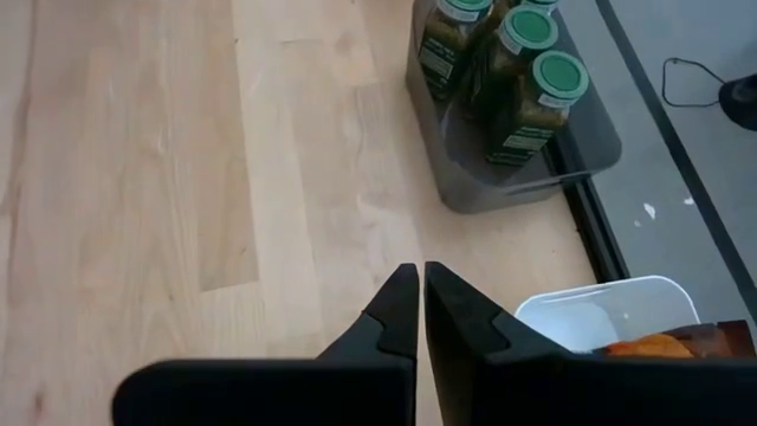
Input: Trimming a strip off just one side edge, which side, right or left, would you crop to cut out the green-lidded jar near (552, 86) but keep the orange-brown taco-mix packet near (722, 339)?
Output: left
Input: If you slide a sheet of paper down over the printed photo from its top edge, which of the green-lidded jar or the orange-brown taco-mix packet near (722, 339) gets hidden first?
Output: the green-lidded jar
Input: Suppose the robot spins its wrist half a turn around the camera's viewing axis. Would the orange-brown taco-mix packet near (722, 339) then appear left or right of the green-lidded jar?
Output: left
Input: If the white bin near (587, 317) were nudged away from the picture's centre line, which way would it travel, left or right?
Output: right
